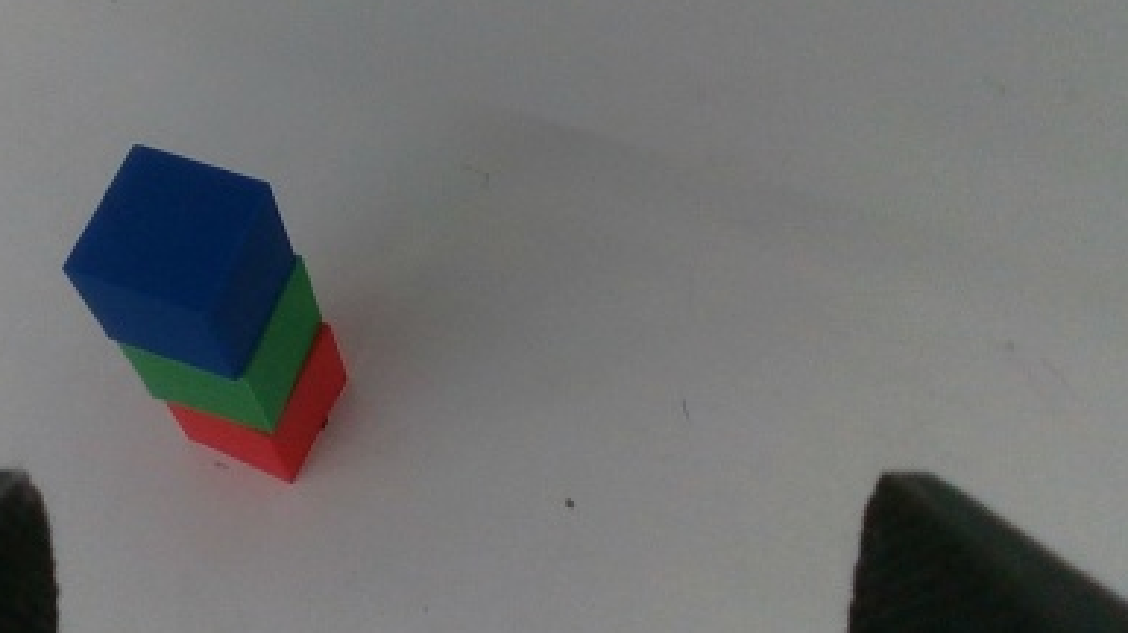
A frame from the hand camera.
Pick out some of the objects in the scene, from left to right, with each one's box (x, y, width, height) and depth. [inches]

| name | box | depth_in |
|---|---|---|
| blue cube | [64, 147, 232, 231] | 16.1 |
| green cube | [123, 258, 199, 176] | 17.9 |
| red cube | [170, 325, 176, 156] | 19.6 |

